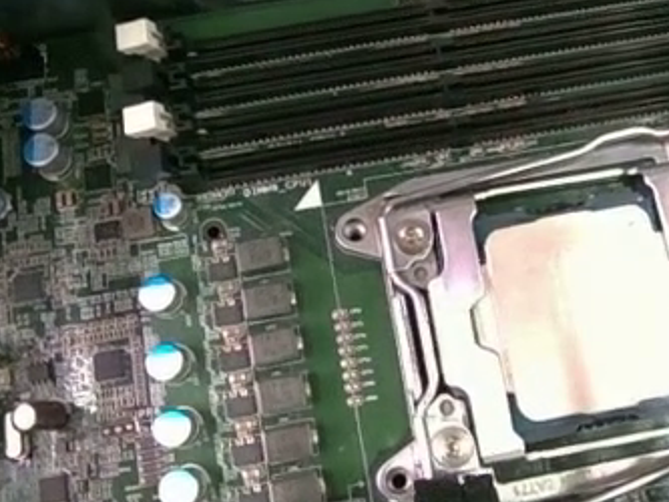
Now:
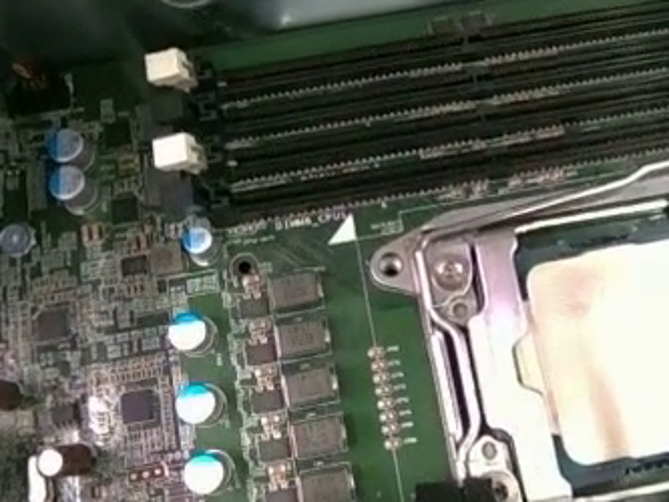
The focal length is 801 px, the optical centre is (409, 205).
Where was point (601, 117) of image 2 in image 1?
[562, 88]
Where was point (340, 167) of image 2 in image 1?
[307, 135]
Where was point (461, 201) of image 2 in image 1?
[423, 169]
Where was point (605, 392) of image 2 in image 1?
[558, 352]
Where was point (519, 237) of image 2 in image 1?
[478, 204]
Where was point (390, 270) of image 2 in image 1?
[354, 235]
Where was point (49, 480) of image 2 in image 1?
[24, 435]
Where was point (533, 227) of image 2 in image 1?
[493, 194]
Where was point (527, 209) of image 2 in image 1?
[487, 177]
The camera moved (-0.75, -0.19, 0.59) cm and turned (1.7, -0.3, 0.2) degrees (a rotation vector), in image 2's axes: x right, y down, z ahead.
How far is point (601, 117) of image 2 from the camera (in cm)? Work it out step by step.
Same point in image 1: (562, 88)
Lens distortion: small
Corrected for the turn = (562, 88) rotated by (-1.7, 0.3, -0.2) degrees = (565, 112)
Parallax in x = 565 - 601 = -36 px
Pixels from centre = 565 - 409 = 156 px
Depth = (focal length · move right - pixels from centre · move ahead) / parallax = (801 · (-0.75) - 156 · 0.59) / (-36) = (-600.75 - 92.04) / (-36) = -692.79 / (-36) = 19.2 cm
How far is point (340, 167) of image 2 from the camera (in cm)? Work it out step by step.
Same point in image 1: (307, 135)
Lens distortion: small
Corrected for the turn = (307, 135) rotated by (-1.7, 0.3, -0.2) degrees = (311, 159)
Parallax in x = 311 - 340 = -29 px
Pixels from centre = 311 - 409 = -98 px
Depth = (focal length · move right - pixels from centre · move ahead) / parallax = (801 · (-0.75) - (-98) · 0.59) / (-29) = (-600.75 - (-57.82)) / (-29) = -542.93 / (-29) = 18.7 cm
